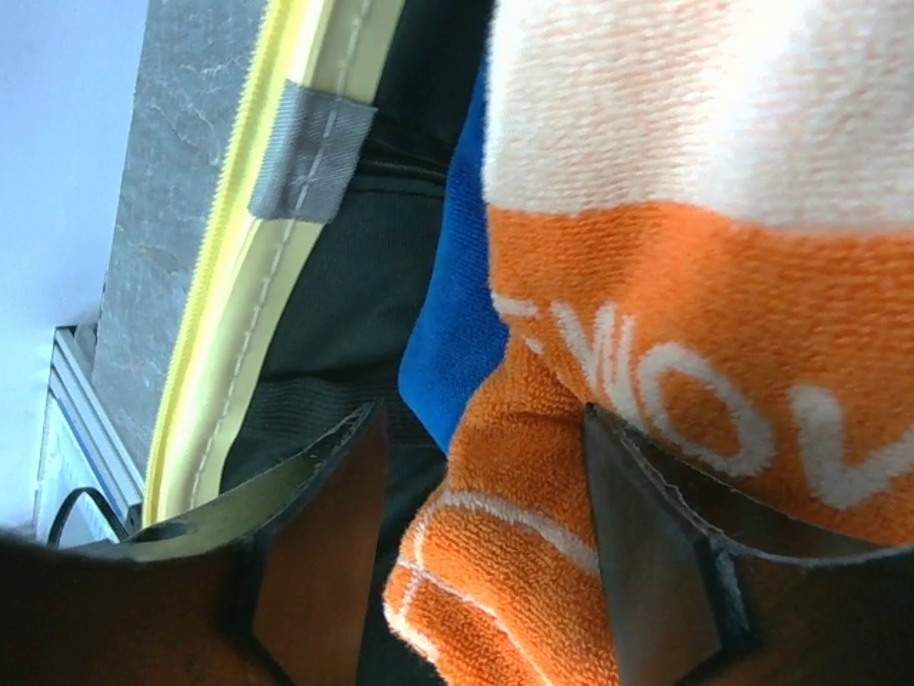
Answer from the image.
The side offset from the fingertips to the blue garment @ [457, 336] works out to 7mm left.
Depth-wise, along the approach, the blue garment lies in front of the fingers by 22mm.
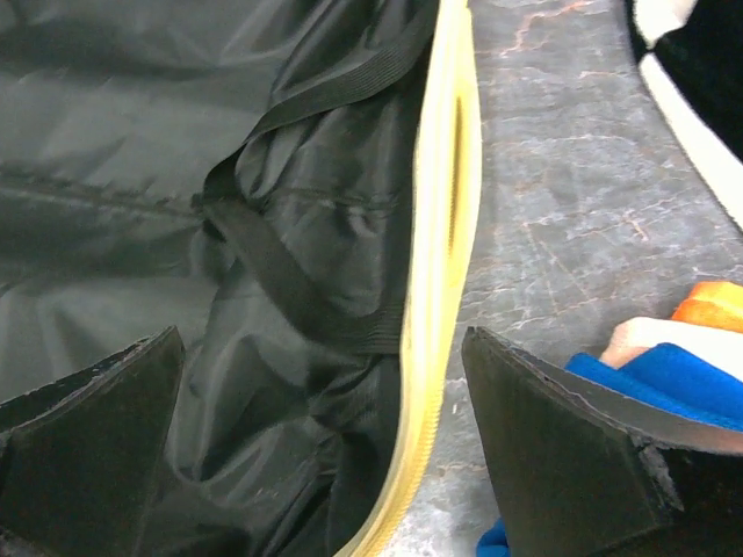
The side offset from the fingertips to the blue garment @ [665, 377] works out to 164mm right.
Depth-wise, along the approach, the blue garment @ [665, 377] lies in front of the fingers by 33mm.
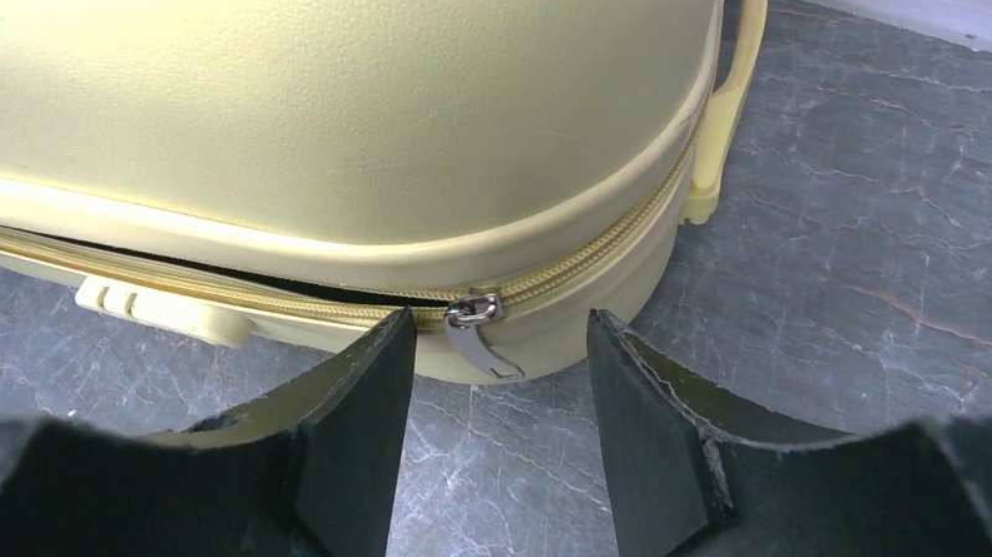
The side offset from the fingertips to the yellow zipper works out to 109mm left.
Depth-wise, along the approach, the yellow zipper lies in front of the fingers by 20mm.
